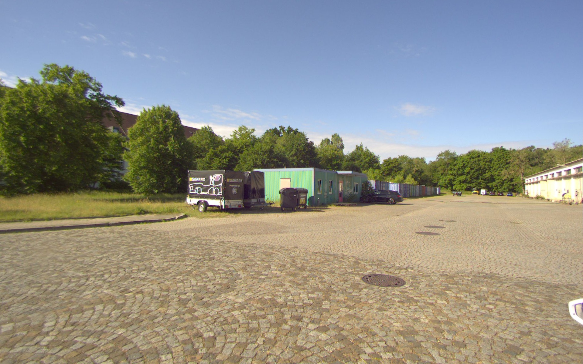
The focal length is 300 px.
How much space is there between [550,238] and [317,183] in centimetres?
1733

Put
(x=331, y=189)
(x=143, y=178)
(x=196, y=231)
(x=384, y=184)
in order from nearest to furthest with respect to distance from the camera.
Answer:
(x=196, y=231)
(x=331, y=189)
(x=143, y=178)
(x=384, y=184)

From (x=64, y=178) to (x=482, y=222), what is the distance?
32.4m

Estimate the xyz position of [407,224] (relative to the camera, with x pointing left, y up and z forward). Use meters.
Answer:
(-4.84, -1.63, 12.72)

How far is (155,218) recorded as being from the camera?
42.9ft

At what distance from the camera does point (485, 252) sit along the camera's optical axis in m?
7.22

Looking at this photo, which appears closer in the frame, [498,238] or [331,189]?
[498,238]

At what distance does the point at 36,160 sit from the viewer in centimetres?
2465

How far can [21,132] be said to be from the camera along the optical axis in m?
23.7

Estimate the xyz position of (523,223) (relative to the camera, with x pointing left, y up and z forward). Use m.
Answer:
(-11.08, -1.80, 14.43)

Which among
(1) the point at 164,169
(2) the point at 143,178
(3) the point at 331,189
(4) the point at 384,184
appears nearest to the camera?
(3) the point at 331,189

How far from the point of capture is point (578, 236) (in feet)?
32.8

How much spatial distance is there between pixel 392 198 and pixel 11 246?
2939 cm

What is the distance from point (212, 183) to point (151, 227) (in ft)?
20.9

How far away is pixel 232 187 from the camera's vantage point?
55.3 ft

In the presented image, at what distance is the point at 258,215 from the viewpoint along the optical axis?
14836mm

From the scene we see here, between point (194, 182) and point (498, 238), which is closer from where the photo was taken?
point (498, 238)

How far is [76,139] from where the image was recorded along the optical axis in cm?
2878

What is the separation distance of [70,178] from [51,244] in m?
22.0

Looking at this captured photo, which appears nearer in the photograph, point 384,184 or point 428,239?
point 428,239

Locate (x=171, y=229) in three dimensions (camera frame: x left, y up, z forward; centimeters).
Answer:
(427, -151, 1042)

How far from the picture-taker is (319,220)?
44.5 ft

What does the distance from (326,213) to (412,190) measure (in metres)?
55.4
